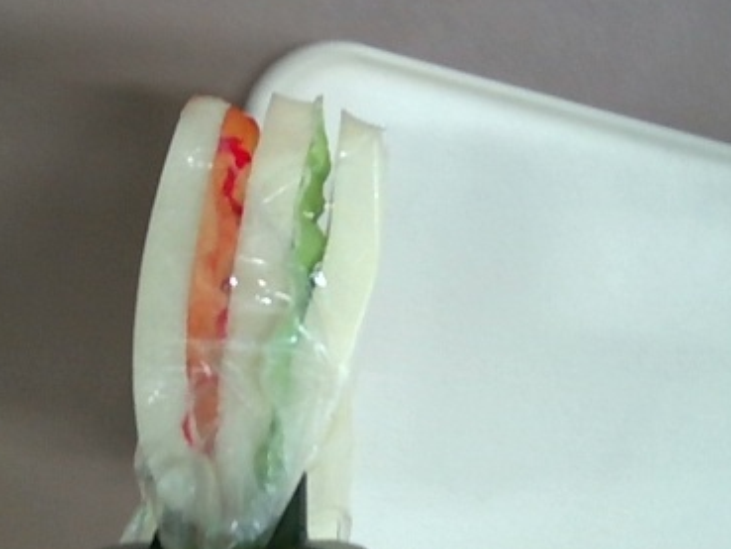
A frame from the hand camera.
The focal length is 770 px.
What's farther from the viewpoint: the point at (185, 26) or the cream tray located at (658, 379)? the cream tray located at (658, 379)
I want to know how far the sandwich located at (260, 298) is from the camera. 15.3 centimetres
Distance of the point at (248, 207) from the lens? 16.5 centimetres
What's the distance from my viewpoint to the point at (417, 197)? 29.6 centimetres
Is the camera closer to the point at (226, 316) than to the point at (442, 30)? (yes/no) yes
Camera distance of the point at (474, 526)? 34.6 centimetres
Compute the norm of the vector from the cream tray located at (658, 379) to the sandwich located at (260, 298). 23.7 centimetres
